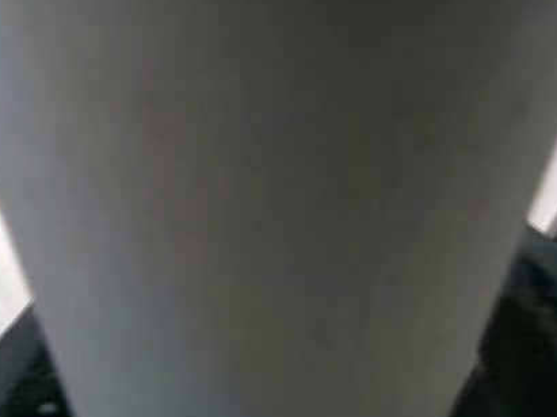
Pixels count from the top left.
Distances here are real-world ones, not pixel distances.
As the crow flies, the spot at (353, 87) to the spot at (87, 184) is 2.6 centimeters.
The spot at (160, 88) is at a depth of 4.5 centimeters.
The spot at (87, 184) has a depth from the camera of 5.0 centimeters.
The spot at (216, 132) appears at a camera distance of 4.6 centimeters.
Between the spot at (353, 87) and the spot at (538, 303), the one closer to the camera is the spot at (353, 87).
The spot at (372, 276) sits 5.2 centimeters from the camera.
The direct distance between the spot at (372, 276) and the spot at (160, 88) works out to 2.6 centimeters.
Straight-line distance, the spot at (538, 276) to the spot at (216, 132): 4.7 centimeters.
